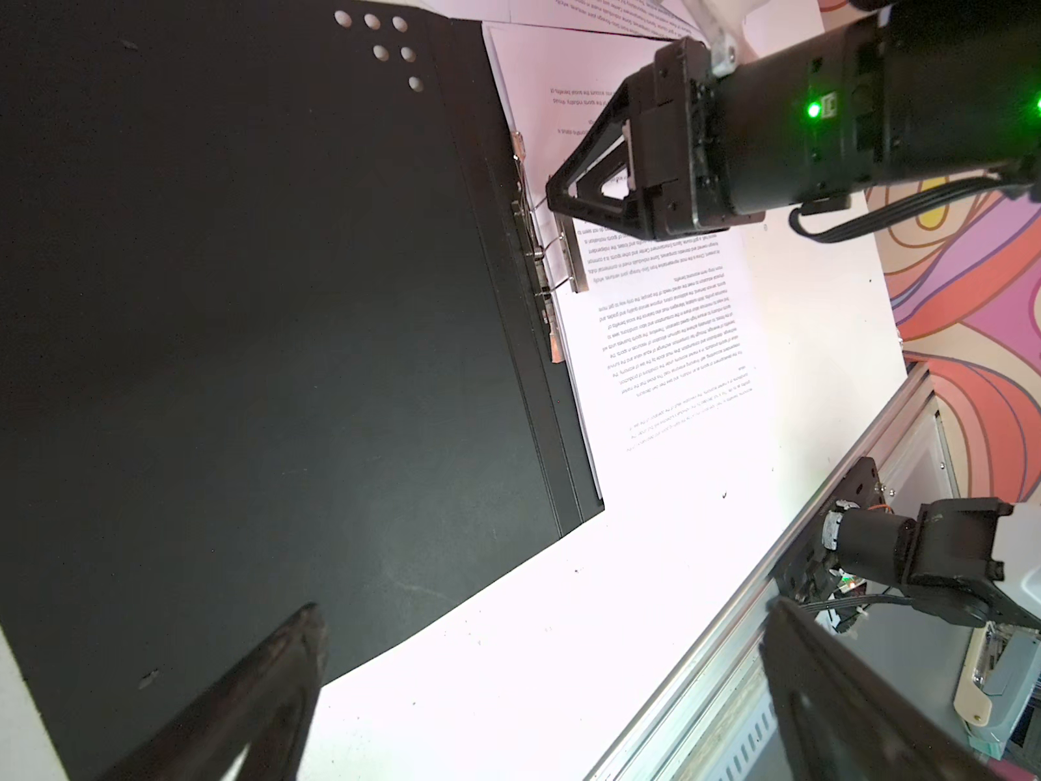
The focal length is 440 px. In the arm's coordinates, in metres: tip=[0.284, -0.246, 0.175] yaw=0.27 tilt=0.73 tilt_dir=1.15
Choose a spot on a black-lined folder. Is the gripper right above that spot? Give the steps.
Black-lined folder: at (246, 411)
Where the gripper would land: (386, 508)
Gap right in the image ≈ -0.065 m
Gap up in the image ≈ 0.048 m
Image right, in the arm's axes = (cos(yaw), sin(yaw)) = (cos(0.27), sin(0.27)) = (0.964, 0.267)
Image up, in the arm's axes = (-sin(yaw), cos(yaw)) = (-0.267, 0.964)
Move = gap right · image right + gap up · image up = -0.065 · (0.964, 0.267) + 0.048 · (-0.267, 0.964) = (-0.075, 0.029) m
Target = tip + move = (0.284, -0.246) + (-0.075, 0.029) = (0.209, -0.217) m
Distance to move = √((-0.075)² + 0.029²) = 0.080 m
Lined up (within 0.02 m)? 0.080 ≥ 0.02, so no
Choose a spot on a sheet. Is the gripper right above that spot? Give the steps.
Sheet: at (662, 329)
Where the gripper would land: (386, 508)
Gap right in the image ≈ 0.204 m
Gap up in the image ≈ 0.111 m
Image right, in the arm's axes = (cos(yaw), sin(yaw)) = (cos(0.27), sin(0.27)) = (0.964, 0.267)
Image up, in the arm's axes = (-sin(yaw), cos(yaw)) = (-0.267, 0.964)
Move = gap right · image right + gap up · image up = 0.204 · (0.964, 0.267) + 0.111 · (-0.267, 0.964) = (0.167, 0.161) m
Target = tip + move = (0.284, -0.246) + (0.167, 0.161) = (0.451, -0.085) m
Distance to move = √(0.167² + 0.161²) = 0.232 m
Lined up (within 0.02 m)? 0.232 ≥ 0.02, so no
